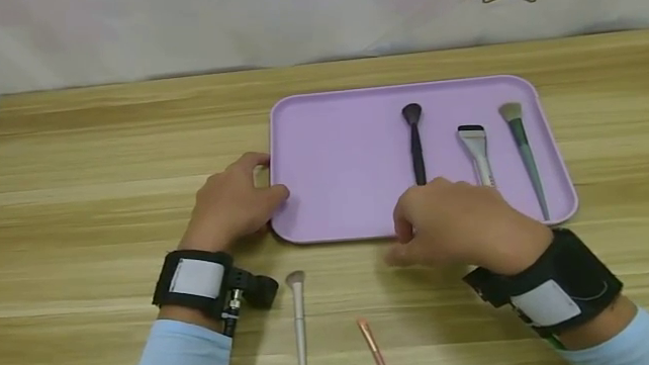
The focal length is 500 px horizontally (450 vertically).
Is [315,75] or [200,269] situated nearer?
[200,269]

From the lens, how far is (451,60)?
2.069 feet

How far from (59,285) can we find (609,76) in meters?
0.656

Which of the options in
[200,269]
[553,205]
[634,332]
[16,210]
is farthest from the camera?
[16,210]

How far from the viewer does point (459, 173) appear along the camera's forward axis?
532 mm

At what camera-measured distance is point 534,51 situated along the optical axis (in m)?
0.632

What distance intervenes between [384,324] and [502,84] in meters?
0.343

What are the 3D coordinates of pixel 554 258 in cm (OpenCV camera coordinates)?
(15.0, 5.6, 32.8)

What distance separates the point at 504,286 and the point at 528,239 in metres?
0.039

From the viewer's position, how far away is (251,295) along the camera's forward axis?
1.433ft

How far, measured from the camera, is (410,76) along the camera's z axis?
2.012 ft

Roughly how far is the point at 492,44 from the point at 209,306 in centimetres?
50.7

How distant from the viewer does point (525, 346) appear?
1.423 feet

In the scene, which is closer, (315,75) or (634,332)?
(634,332)

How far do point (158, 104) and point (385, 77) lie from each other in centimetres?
29.3

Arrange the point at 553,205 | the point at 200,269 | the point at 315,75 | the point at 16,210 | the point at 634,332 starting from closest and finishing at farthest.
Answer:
the point at 634,332
the point at 200,269
the point at 553,205
the point at 16,210
the point at 315,75

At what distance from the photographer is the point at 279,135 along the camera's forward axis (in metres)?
0.578

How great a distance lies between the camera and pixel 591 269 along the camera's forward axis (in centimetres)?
32.5

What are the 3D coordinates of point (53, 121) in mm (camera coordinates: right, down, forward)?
(-353, -87, 637)

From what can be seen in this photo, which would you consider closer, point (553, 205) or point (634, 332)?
point (634, 332)

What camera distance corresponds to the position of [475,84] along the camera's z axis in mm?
598

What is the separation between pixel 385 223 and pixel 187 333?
22.6 cm

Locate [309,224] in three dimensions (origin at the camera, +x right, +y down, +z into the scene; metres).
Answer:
(-0.016, 0.049, 0.508)
